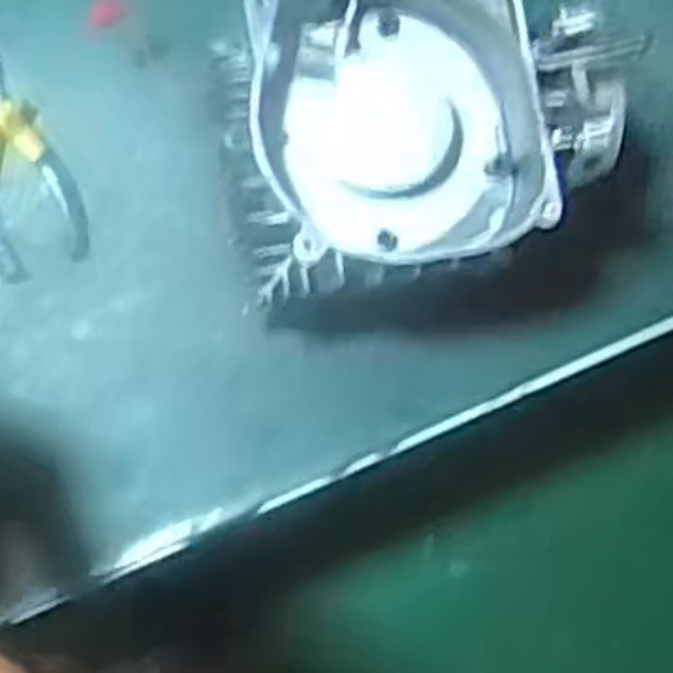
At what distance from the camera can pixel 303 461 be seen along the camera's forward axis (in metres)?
0.646

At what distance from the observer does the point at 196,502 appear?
630 mm

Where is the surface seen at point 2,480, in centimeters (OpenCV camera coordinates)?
(-18.5, 8.0, 63.3)

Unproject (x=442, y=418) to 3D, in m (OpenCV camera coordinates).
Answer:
(0.059, 0.046, 0.658)

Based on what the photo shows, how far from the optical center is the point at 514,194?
18.80 inches

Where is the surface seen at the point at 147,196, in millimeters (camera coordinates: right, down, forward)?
(-104, -77, 629)

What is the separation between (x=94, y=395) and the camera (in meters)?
0.632

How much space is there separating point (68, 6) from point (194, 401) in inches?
9.00

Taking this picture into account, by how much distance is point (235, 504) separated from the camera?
0.635 m

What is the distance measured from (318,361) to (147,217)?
0.123 m

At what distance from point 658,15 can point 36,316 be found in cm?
38.7

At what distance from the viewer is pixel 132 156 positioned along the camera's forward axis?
2.060 feet

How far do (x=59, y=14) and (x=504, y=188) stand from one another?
0.291m

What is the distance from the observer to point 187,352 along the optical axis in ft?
2.075

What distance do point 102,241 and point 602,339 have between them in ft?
0.950

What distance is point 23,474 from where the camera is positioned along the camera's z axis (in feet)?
2.078

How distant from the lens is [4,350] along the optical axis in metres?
0.625

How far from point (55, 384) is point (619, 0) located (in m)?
0.384
